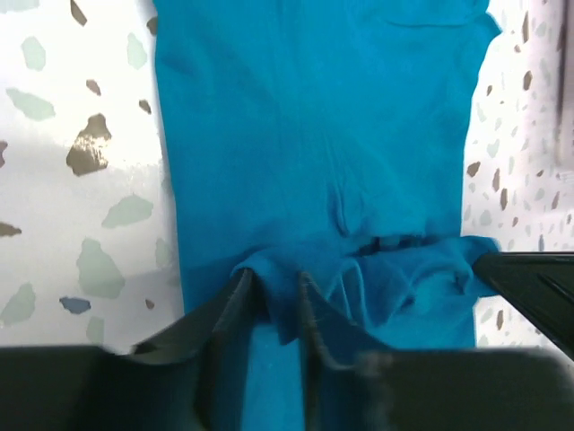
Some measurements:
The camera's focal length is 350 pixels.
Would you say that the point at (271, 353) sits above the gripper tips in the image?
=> no
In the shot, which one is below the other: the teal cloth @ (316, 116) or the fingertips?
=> the fingertips
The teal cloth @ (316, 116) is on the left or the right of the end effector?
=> right
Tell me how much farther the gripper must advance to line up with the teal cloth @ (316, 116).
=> 0.083 m
